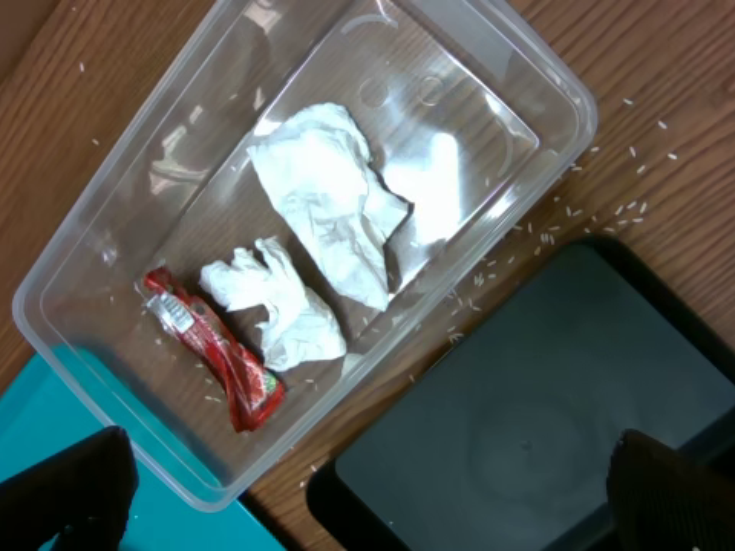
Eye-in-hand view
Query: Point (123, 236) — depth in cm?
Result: 34.5
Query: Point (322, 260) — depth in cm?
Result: 32.3
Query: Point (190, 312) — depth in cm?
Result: 35.6
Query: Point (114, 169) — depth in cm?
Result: 28.0
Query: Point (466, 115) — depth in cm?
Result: 32.7
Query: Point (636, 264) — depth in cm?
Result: 31.1
